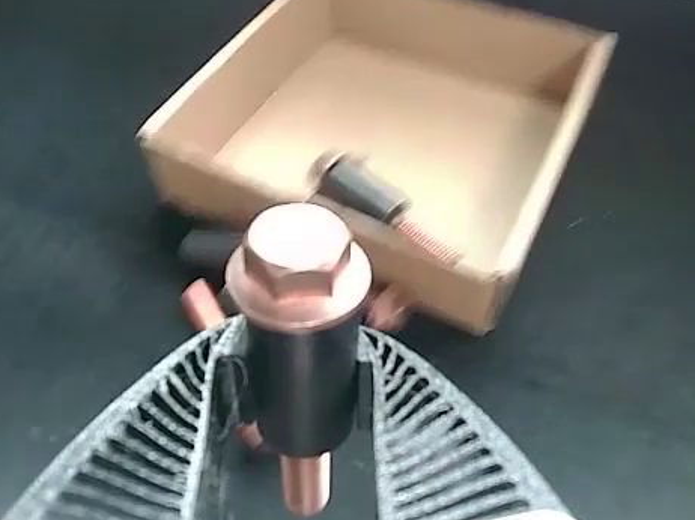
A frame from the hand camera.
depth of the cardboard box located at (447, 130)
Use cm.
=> 34.6 centimetres
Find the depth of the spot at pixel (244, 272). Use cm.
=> 11.1 centimetres
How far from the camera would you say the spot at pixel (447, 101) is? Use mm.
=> 361 millimetres
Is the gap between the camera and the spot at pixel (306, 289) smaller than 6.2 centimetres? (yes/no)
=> No
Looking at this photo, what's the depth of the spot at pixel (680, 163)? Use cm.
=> 33.3 centimetres
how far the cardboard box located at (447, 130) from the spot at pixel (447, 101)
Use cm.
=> 2.3 centimetres
